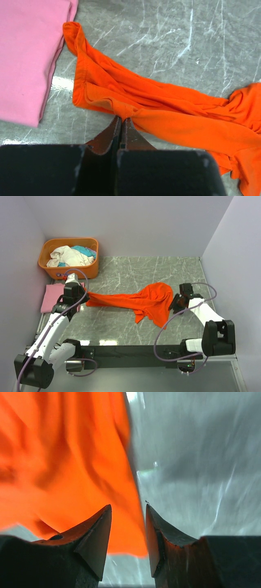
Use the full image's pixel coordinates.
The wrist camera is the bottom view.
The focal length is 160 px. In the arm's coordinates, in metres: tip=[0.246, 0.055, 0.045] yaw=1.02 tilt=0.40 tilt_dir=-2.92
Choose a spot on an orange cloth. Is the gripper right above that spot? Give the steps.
Orange cloth: at (73, 465)
Going straight down, the gripper lands at: (139, 485)
Error right in the image ≈ -0.080 m
Error up in the image ≈ 0.018 m
Image right, in the arm's axes = (cos(yaw), sin(yaw)) = (cos(1.02), sin(1.02)) = (0.523, 0.852)
Image up, in the arm's axes = (-sin(yaw), cos(yaw)) = (-0.852, 0.523)
Move = error right · image right + error up · image up = -0.080 · (0.523, 0.852) + 0.018 · (-0.852, 0.523) = (-0.057, -0.059) m
New position = tip + move = (0.246, 0.055) + (-0.057, -0.059) = (0.189, -0.004) m
Length of the move = √((-0.057)² + (-0.059)²) = 0.082 m
Lined up (within 0.02 m)? 0.082 ≥ 0.02, so no
